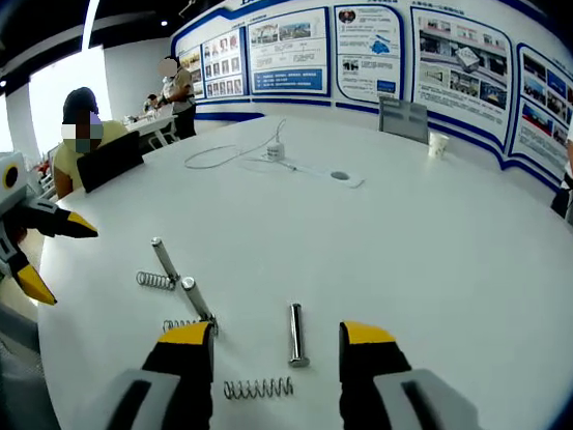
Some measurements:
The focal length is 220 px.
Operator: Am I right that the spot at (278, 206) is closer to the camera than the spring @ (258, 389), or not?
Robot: no
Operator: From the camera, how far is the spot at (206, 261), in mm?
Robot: 245 millimeters
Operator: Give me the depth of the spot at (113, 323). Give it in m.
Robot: 0.158 meters
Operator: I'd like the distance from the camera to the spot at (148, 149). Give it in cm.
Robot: 188.6 centimeters
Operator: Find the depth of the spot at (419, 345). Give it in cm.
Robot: 14.7 centimeters
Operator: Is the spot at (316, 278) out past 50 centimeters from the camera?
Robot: no
